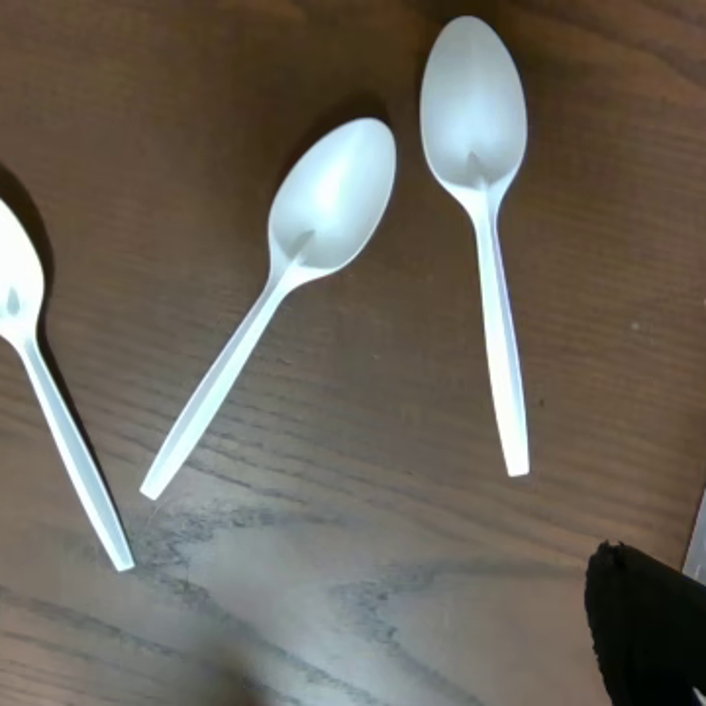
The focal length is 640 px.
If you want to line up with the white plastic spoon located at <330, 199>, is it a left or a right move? right
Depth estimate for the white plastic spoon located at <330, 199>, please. roughly 23.0 centimeters
